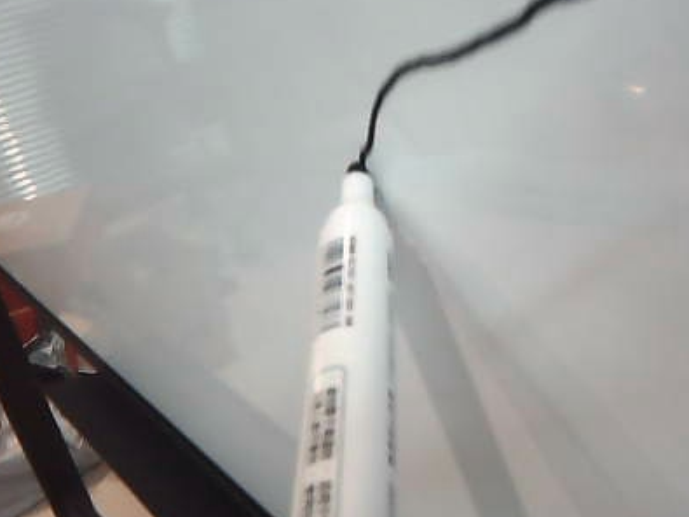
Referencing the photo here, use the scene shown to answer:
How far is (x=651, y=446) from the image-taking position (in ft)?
0.49

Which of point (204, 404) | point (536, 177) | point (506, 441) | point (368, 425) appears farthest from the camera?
point (204, 404)

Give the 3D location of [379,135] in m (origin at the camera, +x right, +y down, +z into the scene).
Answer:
(0.008, -0.028, 0.181)

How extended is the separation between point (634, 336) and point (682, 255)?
2.2 centimetres

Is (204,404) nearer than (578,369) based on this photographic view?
No

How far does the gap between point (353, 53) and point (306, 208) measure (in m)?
0.06

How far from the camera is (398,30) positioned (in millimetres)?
160

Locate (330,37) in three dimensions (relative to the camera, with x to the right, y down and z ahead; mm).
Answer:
(-3, -50, 181)

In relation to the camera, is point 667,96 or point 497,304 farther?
point 497,304

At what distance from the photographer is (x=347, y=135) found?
192 millimetres

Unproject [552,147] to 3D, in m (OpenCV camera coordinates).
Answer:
(0.037, -0.020, 0.140)

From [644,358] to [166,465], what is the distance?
340 millimetres

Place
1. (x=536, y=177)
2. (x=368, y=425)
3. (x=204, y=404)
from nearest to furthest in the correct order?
(x=368, y=425) → (x=536, y=177) → (x=204, y=404)

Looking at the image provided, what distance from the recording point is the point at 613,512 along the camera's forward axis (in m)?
0.17

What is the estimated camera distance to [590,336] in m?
0.15

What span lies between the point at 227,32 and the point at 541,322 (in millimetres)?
118

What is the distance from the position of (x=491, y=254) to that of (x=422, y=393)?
0.06 metres

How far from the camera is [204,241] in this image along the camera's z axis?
30.1cm

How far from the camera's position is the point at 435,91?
0.16 metres

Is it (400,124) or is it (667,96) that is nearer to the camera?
(667,96)

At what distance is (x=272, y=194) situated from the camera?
0.781 feet

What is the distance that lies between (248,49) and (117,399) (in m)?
0.33

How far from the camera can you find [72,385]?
1.690 ft
